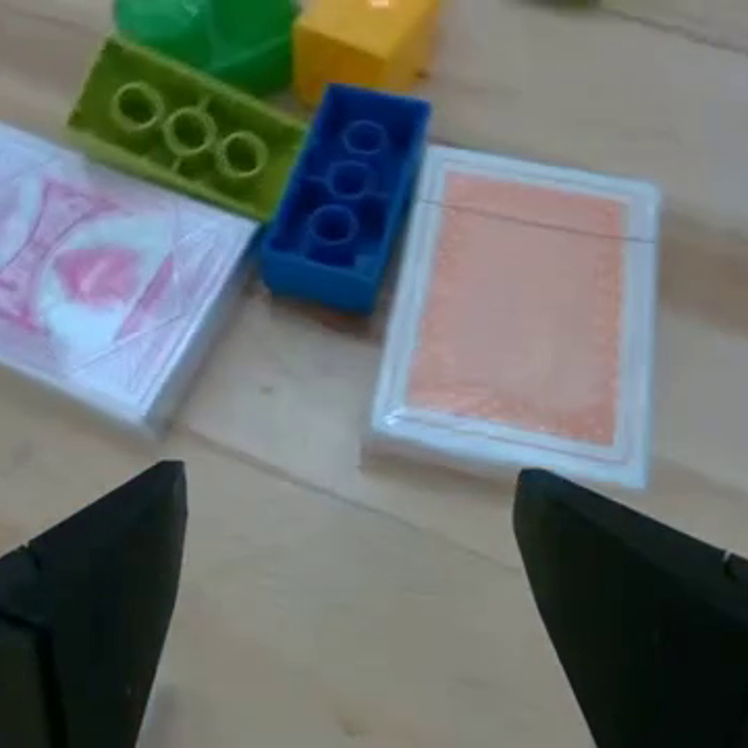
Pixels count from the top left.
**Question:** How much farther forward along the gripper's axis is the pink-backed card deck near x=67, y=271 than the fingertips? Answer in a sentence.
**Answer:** In the pointing direction, the distance still to close between the jaws and the pink-backed card deck near x=67, y=271 is 0.089 meters.

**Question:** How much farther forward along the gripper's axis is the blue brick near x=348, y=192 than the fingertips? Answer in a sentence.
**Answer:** In the pointing direction, the distance still to close between the jaws and the blue brick near x=348, y=192 is 0.109 meters.

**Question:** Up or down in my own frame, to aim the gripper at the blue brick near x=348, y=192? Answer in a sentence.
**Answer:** For pointing at the blue brick near x=348, y=192, the required vertical shift in the end effector's frame is up.

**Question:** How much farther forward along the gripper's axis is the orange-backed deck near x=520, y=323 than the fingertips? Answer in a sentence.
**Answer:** In the pointing direction, the distance still to close between the jaws and the orange-backed deck near x=520, y=323 is 0.075 meters.

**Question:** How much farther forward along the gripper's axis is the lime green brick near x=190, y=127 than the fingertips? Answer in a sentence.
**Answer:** In the pointing direction, the distance still to close between the jaws and the lime green brick near x=190, y=127 is 0.117 meters.

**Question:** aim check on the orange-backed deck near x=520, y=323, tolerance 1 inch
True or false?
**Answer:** False.

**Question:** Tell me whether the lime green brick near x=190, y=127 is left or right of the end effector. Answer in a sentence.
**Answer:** The side of the gripper that the lime green brick near x=190, y=127 is on is the left.

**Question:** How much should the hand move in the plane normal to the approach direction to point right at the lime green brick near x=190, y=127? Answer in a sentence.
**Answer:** Aligning the claw with the lime green brick near x=190, y=127 in the gripper's frame takes 0.040 meters to the left and 0.054 meters up.

